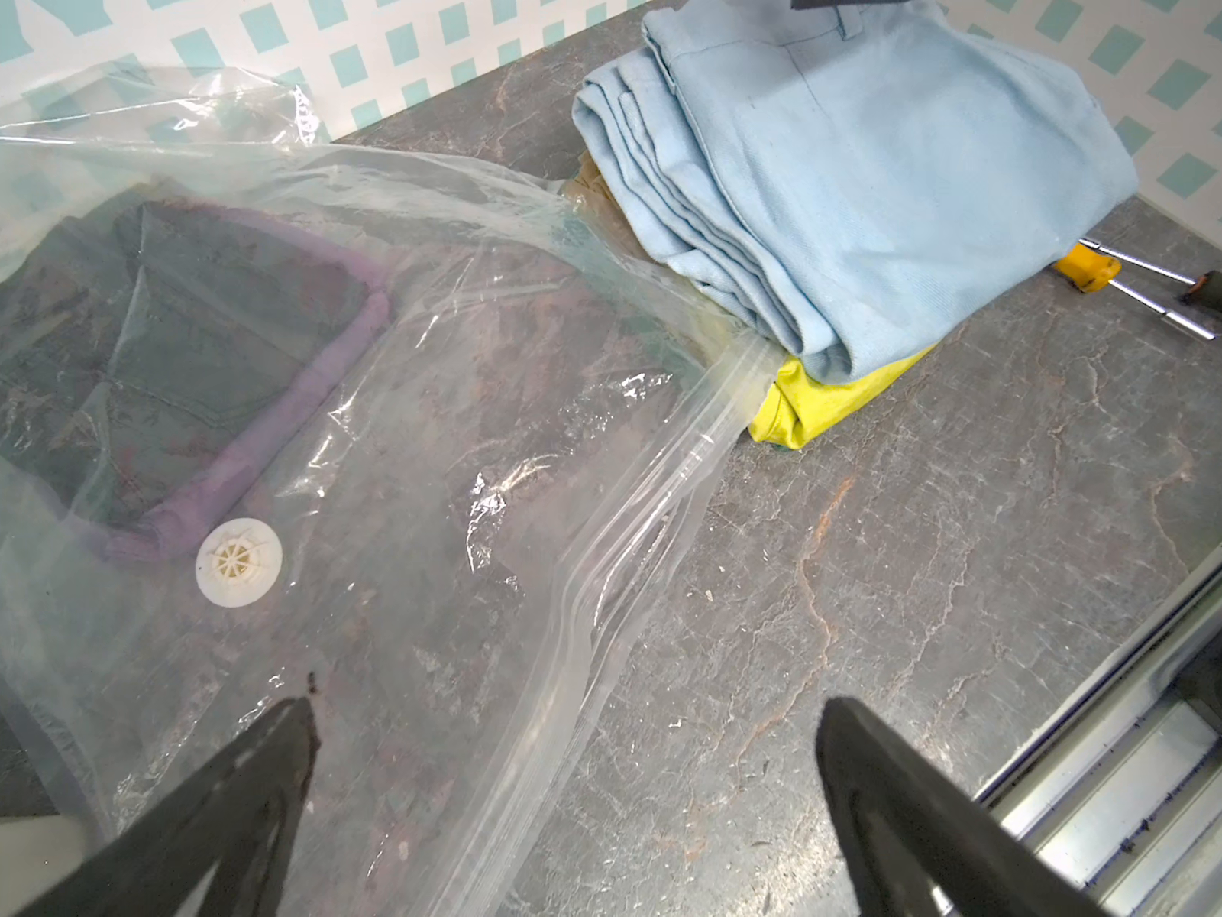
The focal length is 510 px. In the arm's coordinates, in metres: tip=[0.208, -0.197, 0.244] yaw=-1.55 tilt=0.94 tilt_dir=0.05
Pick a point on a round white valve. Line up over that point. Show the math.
Round white valve: at (237, 562)
Where the gripper would land: (569, 730)
Error right in the picture ~ -0.224 m
Error up in the picture ~ 0.097 m
Picture right, in the arm's axes = (cos(yaw), sin(yaw)) = (cos(-1.55), sin(-1.55)) = (0.021, -1.000)
Picture up, in the arm's axes = (-sin(yaw), cos(yaw)) = (1.000, 0.021)
Move = error right * picture right + error up * picture up = -0.224 * (0.021, -1.000) + 0.097 * (1.000, 0.021) = (0.092, 0.226) m
New position = tip + move = (0.208, -0.197) + (0.092, 0.226) = (0.300, 0.029) m
Length of the move = sqrt(0.092**2 + 0.226**2) = 0.244 m
Already lined up (within 0.02 m)? 0.244 >= 0.02, so no
